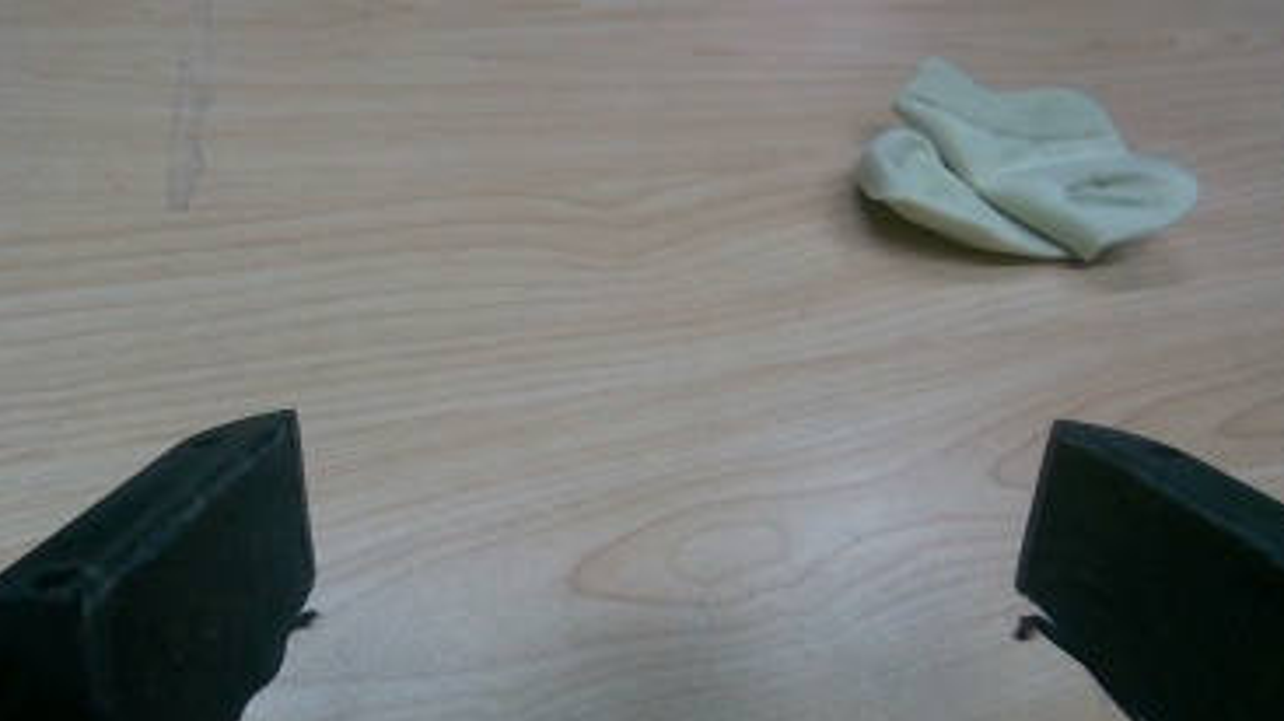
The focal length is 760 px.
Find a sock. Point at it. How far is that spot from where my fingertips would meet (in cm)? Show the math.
Where the fingertips would meet: at (663, 464), depth ≈ 11.2 cm
Sock: at (1030, 145), depth ≈ 24.7 cm
Ahead = object depth − fingertip depth = 24.7 − 11.2 = 13.5 cm
Right of the fingertips ≈ 13.3 cm
Down from the fingertips ≈ -9.6 cm
Total distance = √(ahead² + right² + down²) = √(13.5² + 13.3² + (-9.6)²) = 21.2 cm
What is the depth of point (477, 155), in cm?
23.8
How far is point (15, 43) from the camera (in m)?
0.26
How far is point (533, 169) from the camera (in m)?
0.24
